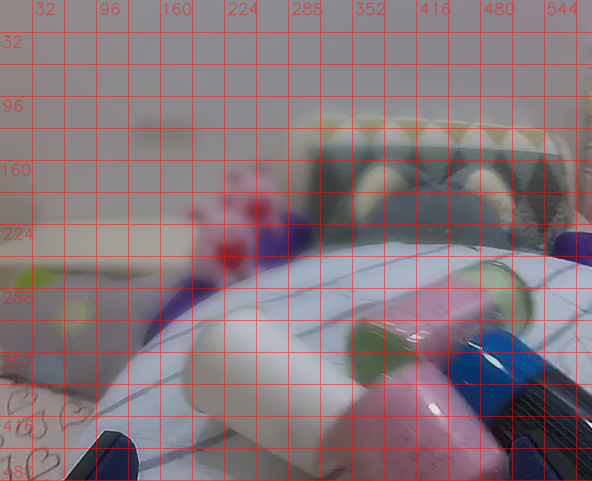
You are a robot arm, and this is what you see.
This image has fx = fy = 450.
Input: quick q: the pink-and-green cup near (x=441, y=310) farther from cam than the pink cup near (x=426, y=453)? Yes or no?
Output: Yes
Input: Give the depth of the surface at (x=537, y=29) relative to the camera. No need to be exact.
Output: Approx. 102cm
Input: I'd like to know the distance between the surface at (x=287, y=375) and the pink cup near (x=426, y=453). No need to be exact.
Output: Approx. 8cm
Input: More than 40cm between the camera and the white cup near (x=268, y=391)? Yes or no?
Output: No
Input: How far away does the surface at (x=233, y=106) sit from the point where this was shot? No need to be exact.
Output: Approx. 132cm
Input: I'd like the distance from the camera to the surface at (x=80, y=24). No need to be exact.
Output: Approx. 131cm
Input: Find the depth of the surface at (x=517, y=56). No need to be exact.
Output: Approx. 107cm
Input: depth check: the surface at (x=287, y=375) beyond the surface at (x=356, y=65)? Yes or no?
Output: No
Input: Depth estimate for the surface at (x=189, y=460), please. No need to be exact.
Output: Approx. 22cm
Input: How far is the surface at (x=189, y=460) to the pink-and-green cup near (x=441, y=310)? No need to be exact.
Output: Approx. 17cm
